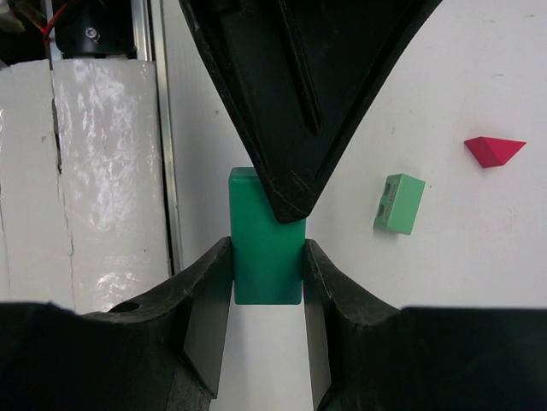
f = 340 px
[request] How much jaw opening does the notched green block located at x=399, y=203 require?
[reply] Approx. 0.039m
[request] Out of the notched green block located at x=399, y=203 and the long green block located at x=267, y=246, which is closer in?
[reply] The long green block
[request] What's the real length of the notched green block located at x=399, y=203, longest dimension?
[reply] Approx. 0.058m
